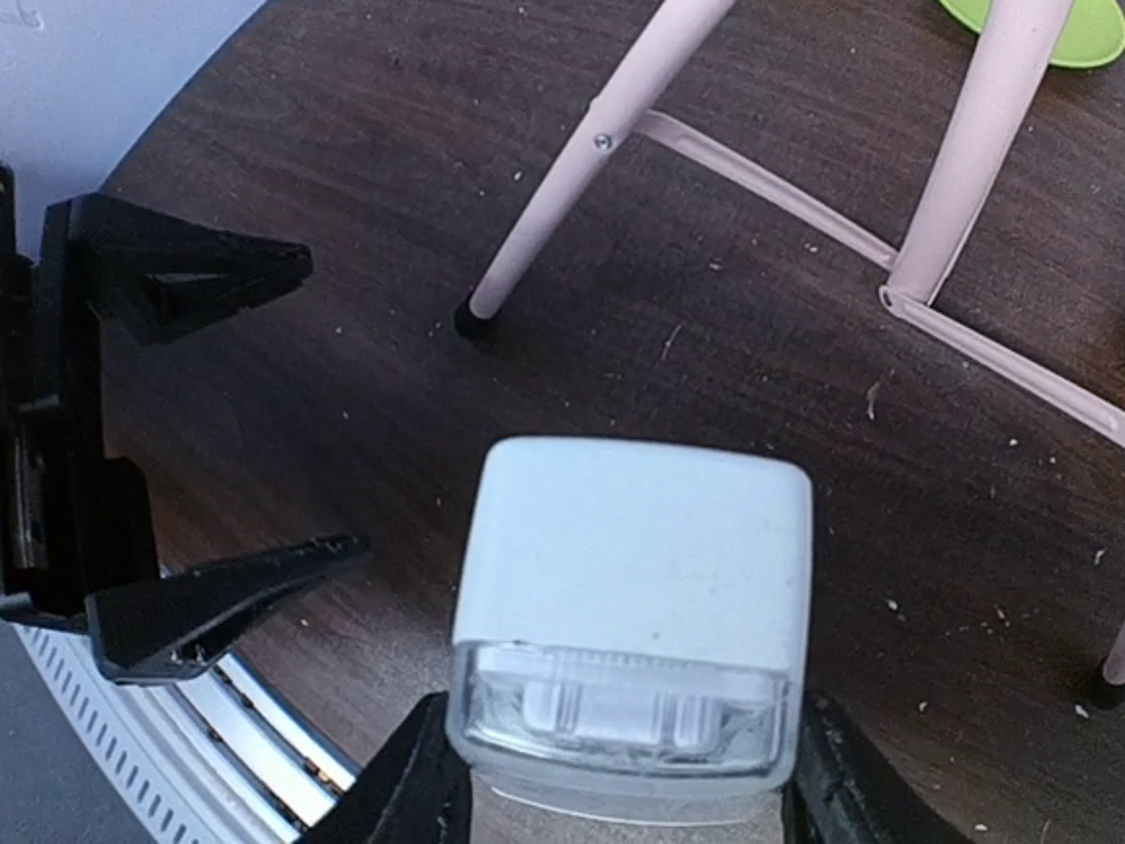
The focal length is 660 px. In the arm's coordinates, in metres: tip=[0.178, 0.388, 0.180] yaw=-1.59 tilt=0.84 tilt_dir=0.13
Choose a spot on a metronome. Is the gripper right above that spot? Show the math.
Metronome: at (635, 573)
Where the gripper would land: (625, 725)
Offset right in the picture ~ 0.007 m
Offset up in the picture ~ 0.021 m
Picture right, in the arm's axes = (cos(yaw), sin(yaw)) = (cos(-1.59), sin(-1.59)) = (-0.019, -1.000)
Picture up, in the arm's axes = (-sin(yaw), cos(yaw)) = (1.000, -0.019)
Move = offset right * picture right + offset up * picture up = 0.007 * (-0.019, -1.000) + 0.021 * (1.000, -0.019) = (0.021, -0.007) m
New position = tip + move = (0.178, 0.388) + (0.021, -0.007) = (0.199, 0.381) m
Length of the move = sqrt(0.021**2 + (-0.007)**2) = 0.022 m
Lined up (within 0.02 m)? 0.022 >= 0.02, so no
